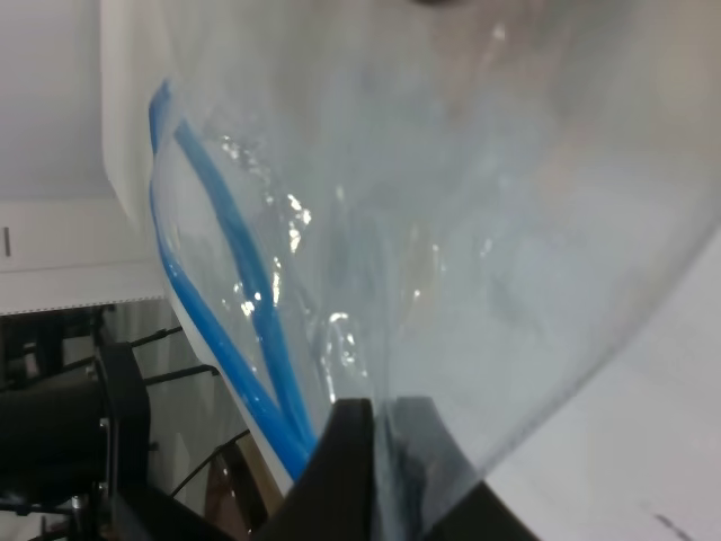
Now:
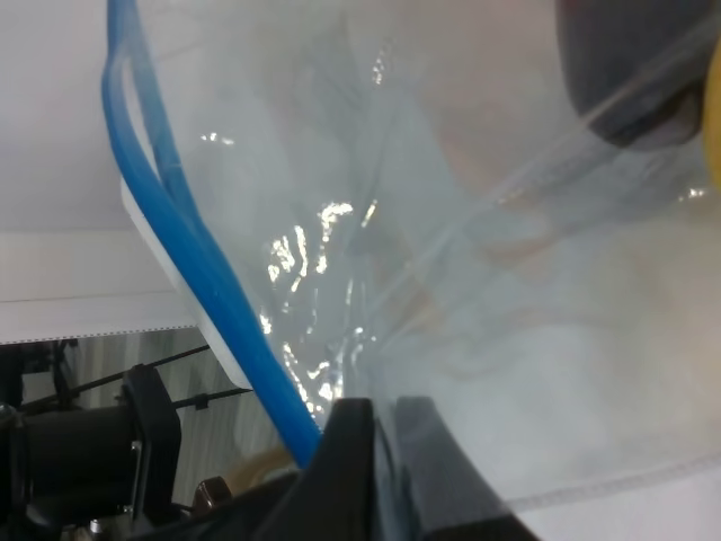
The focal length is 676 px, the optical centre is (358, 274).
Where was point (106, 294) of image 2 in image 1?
[111, 262]
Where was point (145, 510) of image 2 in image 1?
[119, 487]
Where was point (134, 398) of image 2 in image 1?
[104, 375]
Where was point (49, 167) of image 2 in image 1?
[32, 135]
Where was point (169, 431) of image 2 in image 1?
[137, 407]
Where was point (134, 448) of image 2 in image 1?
[102, 425]
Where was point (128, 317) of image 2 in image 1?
[134, 284]
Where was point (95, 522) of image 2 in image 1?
[75, 498]
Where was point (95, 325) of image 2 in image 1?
[101, 293]
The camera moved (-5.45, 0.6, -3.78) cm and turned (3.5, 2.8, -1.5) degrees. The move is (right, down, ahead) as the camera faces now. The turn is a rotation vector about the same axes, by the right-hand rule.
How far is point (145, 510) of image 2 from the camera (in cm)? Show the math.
In image 1: (119, 487)
Lens distortion: small
Corrected for the turn = (119, 487) rotated by (-3.5, -2.8, 1.5) degrees = (69, 531)
Parallax in x = 69 - 145 = -76 px
Pixels from centre = 69 - 358 = -289 px
Depth = (focal length × move right - pixels from centre × move ahead) / parallax = (676 × (-5.45) - (-289) × (-3.78)) / (-76) = (-3684.2 - 1092.42) / (-76) = -4776.62 / (-76) = 62.9 cm
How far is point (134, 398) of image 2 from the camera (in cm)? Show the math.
In image 1: (104, 375)
Lens distortion: small
Corrected for the turn = (104, 375) rotated by (-3.5, -2.8, 1.5) degrees = (59, 413)
Parallax in x = 59 - 134 = -75 px
Pixels from centre = 59 - 358 = -299 px
Depth = (focal length × move right - pixels from centre × move ahead) / parallax = (676 × (-5.45) - (-299) × (-3.78)) / (-75) = (-3684.2 - 1130.22) / (-75) = -4814.42 / (-75) = 64.2 cm
